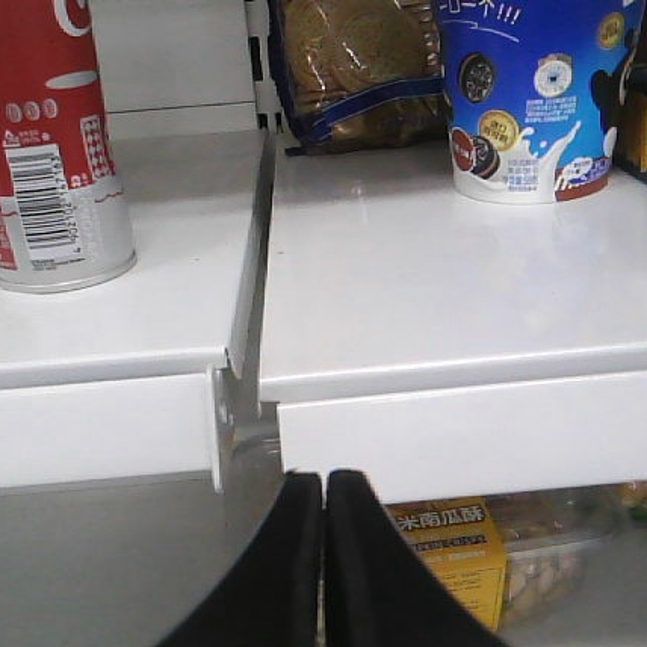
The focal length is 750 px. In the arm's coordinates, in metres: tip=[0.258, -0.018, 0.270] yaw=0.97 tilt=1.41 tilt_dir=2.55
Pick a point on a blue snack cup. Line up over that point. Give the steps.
Blue snack cup: pixel (541, 97)
Going straight down, the gripper lands at: (325, 595)
Error right in the picture ~ 0.090 m
Error up in the picture ~ 0.211 m
Picture right, in the arm's axes = (cos(yaw), sin(yaw)) = (cos(0.97), sin(0.97)) = (0.565, 0.825)
Picture up, in the arm's axes = (-sin(yaw), cos(yaw)) = (-0.825, 0.565)
Move = error right * picture right + error up * picture up = 0.090 * (0.565, 0.825) + 0.211 * (-0.825, 0.565) = (-0.123, 0.193) m
New position = tip + move = (0.258, -0.018) + (-0.123, 0.193) = (0.135, 0.175) m
Distance to move = sqrt((-0.123)**2 + 0.193**2) = 0.229 m
Lined up to begin with (within 0.02 m)? 0.229 >= 0.02, so no
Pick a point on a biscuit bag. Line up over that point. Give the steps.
Biscuit bag: pixel (352, 61)
Going straight down, the gripper lands at: (325, 595)
Error right in the picture ~ 0.022 m
Error up in the picture ~ 0.341 m
Picture right, in the arm's axes = (cos(yaw), sin(yaw)) = (cos(0.97), sin(0.97)) = (0.565, 0.825)
Picture up, in the arm's axes = (-sin(yaw), cos(yaw)) = (-0.825, 0.565)
Move = error right * picture right + error up * picture up = 0.022 * (0.565, 0.825) + 0.341 * (-0.825, 0.565) = (-0.269, 0.211) m
New position = tip + move = (0.258, -0.018) + (-0.269, 0.211) = (-0.011, 0.193) m
Distance to move = sqrt((-0.269)**2 + 0.211**2) = 0.342 m
Lined up to begin with (within 0.02 m)? 0.342 >= 0.02, so no
